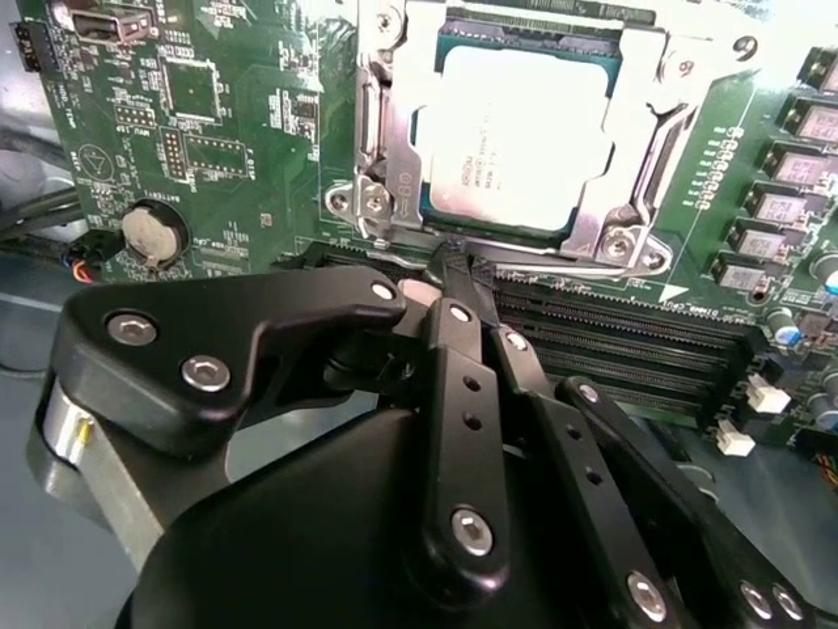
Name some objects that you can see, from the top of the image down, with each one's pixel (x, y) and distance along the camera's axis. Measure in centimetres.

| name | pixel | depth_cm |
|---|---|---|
| green motherboard | [237, 117] | 15.0 |
| black cable | [17, 140] | 19.0 |
| silver CPU processor | [547, 142] | 12.9 |
| black cable | [45, 203] | 19.5 |
| black cable | [72, 214] | 19.6 |
| black cable | [41, 249] | 22.0 |
| black cable | [668, 439] | 17.9 |

